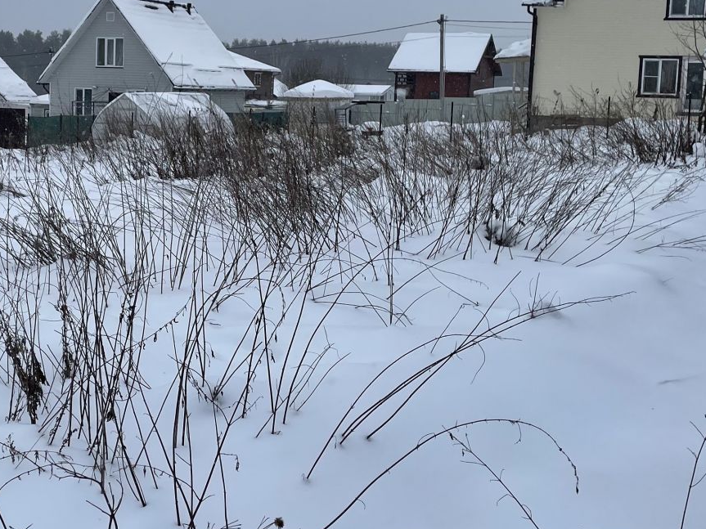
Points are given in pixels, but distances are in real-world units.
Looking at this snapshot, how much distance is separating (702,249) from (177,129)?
5.25 metres

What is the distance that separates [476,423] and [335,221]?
80.6 inches

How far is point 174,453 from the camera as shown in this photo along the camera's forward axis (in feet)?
7.47

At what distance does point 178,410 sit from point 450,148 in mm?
5329

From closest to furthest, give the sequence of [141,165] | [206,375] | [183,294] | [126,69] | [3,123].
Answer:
1. [206,375]
2. [183,294]
3. [141,165]
4. [3,123]
5. [126,69]

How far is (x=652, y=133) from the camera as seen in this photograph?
10.6 m

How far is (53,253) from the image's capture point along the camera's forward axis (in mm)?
4132

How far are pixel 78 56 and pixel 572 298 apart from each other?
109 ft

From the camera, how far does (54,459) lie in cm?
243

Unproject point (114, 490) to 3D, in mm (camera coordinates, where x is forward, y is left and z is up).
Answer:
(2273, 600, -569)

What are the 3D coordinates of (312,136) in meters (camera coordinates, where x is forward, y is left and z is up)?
(7.30, 0.33, 1.03)

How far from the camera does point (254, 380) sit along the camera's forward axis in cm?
300

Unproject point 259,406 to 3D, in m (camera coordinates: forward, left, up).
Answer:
(2.81, 0.29, -0.43)

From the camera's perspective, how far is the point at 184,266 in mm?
4059

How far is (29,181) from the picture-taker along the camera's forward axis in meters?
6.41

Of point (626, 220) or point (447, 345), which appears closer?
point (447, 345)

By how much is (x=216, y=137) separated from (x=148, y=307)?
4.42m

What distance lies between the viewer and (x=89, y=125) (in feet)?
65.6

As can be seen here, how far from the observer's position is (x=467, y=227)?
489 cm

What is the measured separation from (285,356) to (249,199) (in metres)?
2.25

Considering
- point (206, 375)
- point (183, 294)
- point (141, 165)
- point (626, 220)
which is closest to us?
point (206, 375)

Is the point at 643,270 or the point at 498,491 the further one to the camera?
the point at 643,270

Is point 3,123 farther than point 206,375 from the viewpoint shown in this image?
Yes
